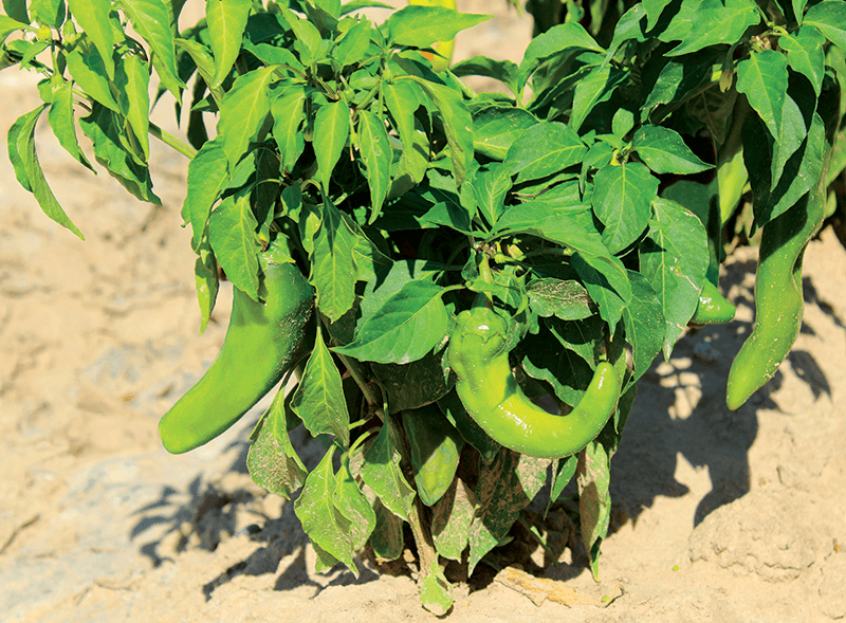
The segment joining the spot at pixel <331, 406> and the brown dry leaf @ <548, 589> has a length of 26.2 centimeters.
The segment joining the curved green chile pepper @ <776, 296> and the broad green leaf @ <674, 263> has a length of 9.9 centimeters.
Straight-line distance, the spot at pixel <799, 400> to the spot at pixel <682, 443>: 12.9 centimeters.
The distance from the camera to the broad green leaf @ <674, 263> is 70.9 centimeters.
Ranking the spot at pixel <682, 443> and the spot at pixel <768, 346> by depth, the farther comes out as the spot at pixel <682, 443>.
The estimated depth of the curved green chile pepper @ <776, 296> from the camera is 76.5 centimeters.
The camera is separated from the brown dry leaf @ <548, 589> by 86.5 centimeters.
